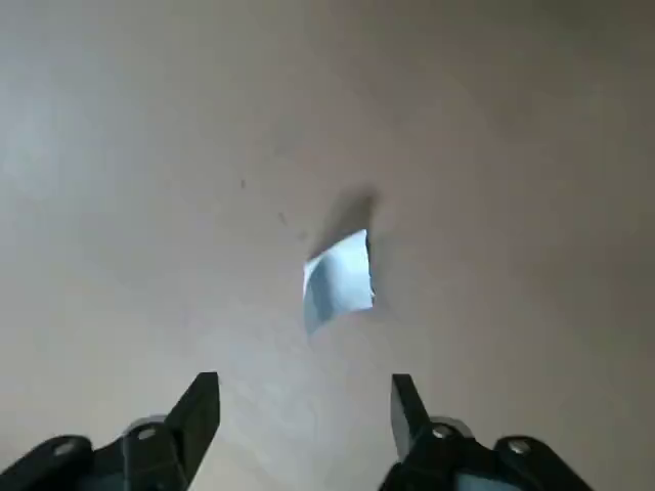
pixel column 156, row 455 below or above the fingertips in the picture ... below
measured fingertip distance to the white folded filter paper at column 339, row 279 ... 5.5in
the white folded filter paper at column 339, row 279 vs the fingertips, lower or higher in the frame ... higher
